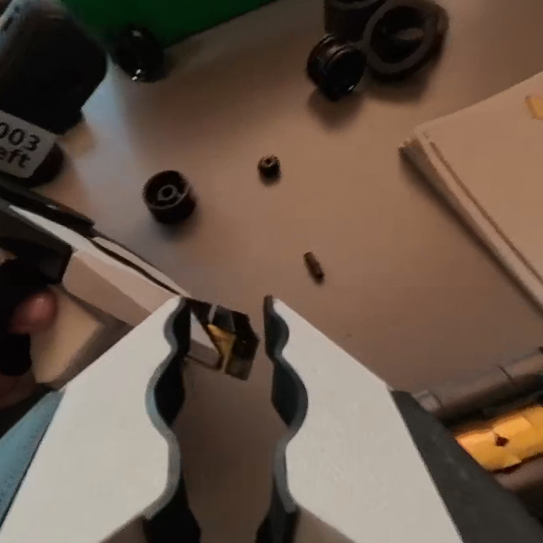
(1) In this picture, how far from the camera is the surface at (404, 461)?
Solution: Estimated at 7.6 cm.
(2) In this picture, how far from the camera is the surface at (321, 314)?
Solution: Estimated at 23.6 cm.
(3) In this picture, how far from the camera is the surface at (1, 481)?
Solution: Estimated at 6.5 cm.
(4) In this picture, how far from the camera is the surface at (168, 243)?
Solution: Estimated at 27.7 cm.
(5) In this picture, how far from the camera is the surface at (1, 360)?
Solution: Estimated at 16.4 cm.
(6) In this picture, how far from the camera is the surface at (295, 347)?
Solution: Estimated at 10.7 cm.
